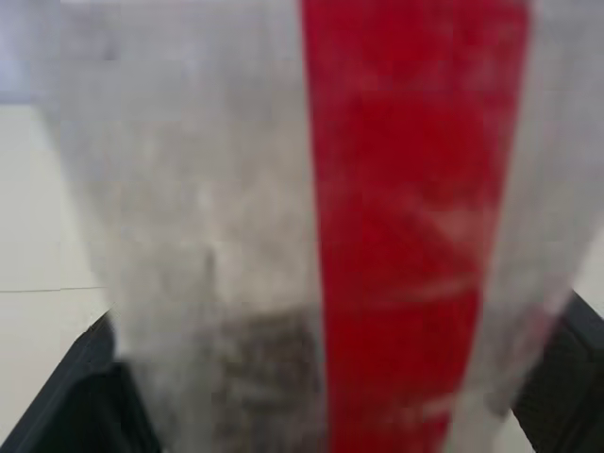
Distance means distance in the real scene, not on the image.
Question: How distant is the spot at 331,69 from the spot at 581,343?
Answer: 6.7 cm

Question: How far does the camera sit from the spot at 565,420?
Answer: 6.2 cm

Question: what is distance between the spot at 318,18 and the spot at 588,351
Answer: 8.1 cm

Question: Looking at this photo, what's the depth of the spot at 318,18?
Answer: 7.9 cm

Question: What is the distance between the camera and the spot at 308,51?
Answer: 7.9 cm

